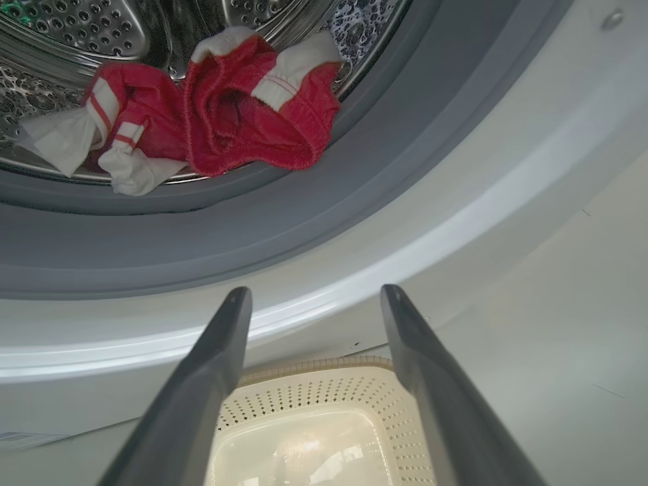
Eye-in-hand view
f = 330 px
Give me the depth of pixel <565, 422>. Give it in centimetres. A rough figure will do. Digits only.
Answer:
45
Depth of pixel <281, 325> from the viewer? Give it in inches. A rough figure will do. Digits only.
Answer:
10
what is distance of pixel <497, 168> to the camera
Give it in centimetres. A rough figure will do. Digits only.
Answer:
20
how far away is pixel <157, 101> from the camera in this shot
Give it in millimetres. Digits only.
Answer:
182
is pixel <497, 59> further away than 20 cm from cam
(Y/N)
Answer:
N
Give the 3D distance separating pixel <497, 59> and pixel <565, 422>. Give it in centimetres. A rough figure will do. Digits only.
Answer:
53
